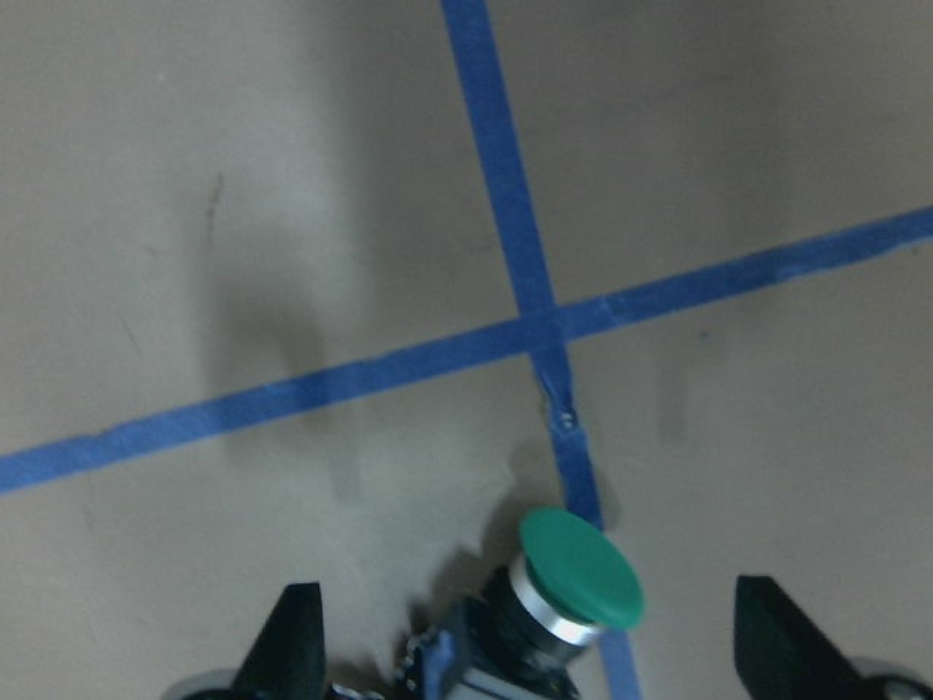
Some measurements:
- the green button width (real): 3.8 centimeters
